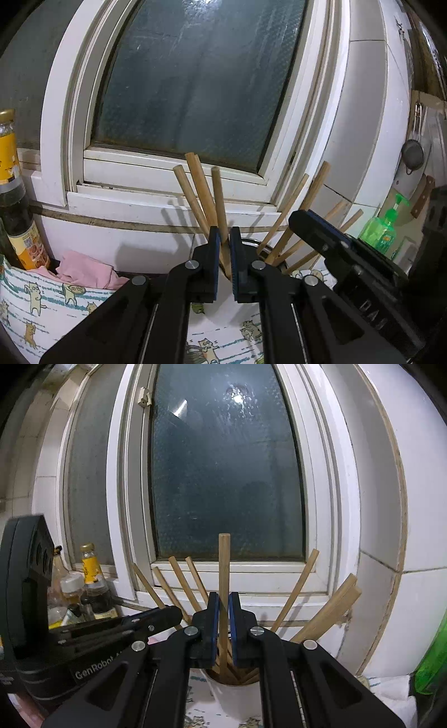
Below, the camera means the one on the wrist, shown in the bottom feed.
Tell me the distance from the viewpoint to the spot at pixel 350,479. Its depth is about 17.2 centimeters.
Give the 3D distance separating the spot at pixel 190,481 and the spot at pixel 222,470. That's roughly 7.0 centimeters.
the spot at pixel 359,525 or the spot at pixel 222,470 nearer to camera It looks like the spot at pixel 359,525 is nearer.
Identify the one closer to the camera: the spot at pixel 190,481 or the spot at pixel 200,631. The spot at pixel 200,631, by the look of it.
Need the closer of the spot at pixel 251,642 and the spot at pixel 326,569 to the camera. The nearer one is the spot at pixel 251,642.
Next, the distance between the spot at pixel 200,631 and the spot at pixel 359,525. Somewhere around 23.8 centimeters.
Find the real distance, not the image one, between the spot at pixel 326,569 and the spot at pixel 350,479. Straight line: 16.0 centimeters.
